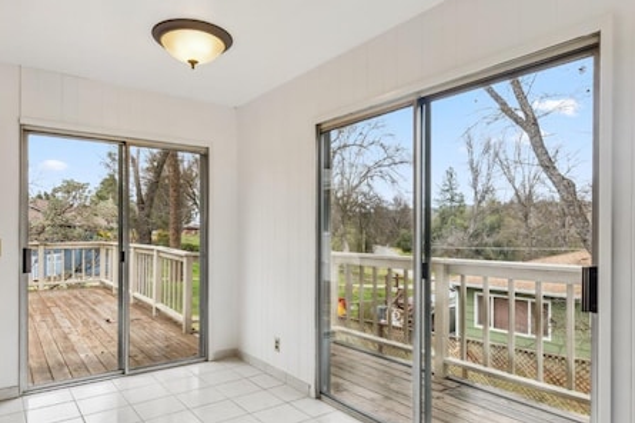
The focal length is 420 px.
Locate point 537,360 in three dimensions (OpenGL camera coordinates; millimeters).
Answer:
(1179, -805, -2354)

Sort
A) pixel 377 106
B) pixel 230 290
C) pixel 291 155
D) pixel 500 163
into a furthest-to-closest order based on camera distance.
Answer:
pixel 230 290 → pixel 291 155 → pixel 377 106 → pixel 500 163

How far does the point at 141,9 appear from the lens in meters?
2.33

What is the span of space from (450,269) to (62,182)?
2.99 meters

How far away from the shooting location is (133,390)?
10.5ft

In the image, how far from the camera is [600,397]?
1.72 metres

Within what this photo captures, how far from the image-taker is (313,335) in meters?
3.19

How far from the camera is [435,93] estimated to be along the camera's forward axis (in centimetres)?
243

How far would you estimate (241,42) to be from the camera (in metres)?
2.78

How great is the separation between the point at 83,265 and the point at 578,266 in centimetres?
344

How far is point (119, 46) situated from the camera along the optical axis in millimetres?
2788

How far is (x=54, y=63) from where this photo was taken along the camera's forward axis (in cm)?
305

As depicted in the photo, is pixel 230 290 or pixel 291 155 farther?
pixel 230 290

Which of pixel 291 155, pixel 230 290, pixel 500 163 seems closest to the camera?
pixel 500 163

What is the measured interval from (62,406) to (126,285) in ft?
3.33

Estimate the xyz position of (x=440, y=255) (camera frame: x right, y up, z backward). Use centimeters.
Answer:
(69, -25, -245)

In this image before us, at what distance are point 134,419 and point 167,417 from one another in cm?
21

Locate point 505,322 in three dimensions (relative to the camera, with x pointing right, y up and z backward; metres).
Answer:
(1.11, -0.66, -2.59)

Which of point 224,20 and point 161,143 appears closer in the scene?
point 224,20

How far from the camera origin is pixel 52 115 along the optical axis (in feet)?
10.5

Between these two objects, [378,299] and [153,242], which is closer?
[378,299]

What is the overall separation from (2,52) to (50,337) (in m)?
2.18

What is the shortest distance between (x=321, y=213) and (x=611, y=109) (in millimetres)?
1901
